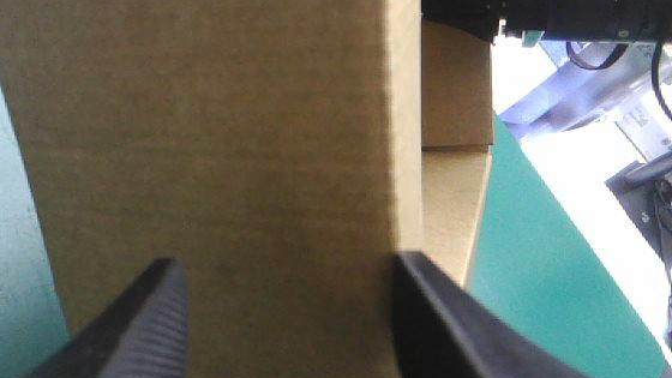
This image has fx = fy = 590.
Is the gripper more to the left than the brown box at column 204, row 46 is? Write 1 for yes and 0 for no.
0
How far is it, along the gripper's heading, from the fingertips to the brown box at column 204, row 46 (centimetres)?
Approx. 1.2 cm
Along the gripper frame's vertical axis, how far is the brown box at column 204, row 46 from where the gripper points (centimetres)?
Up by 4.9 cm
